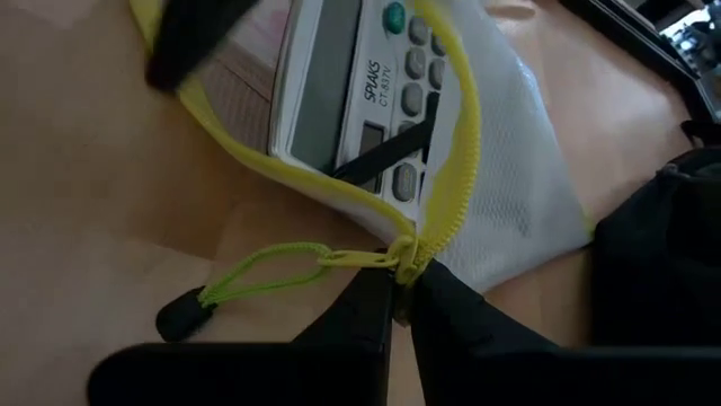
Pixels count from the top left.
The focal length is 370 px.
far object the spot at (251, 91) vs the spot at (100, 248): spot at (251, 91)
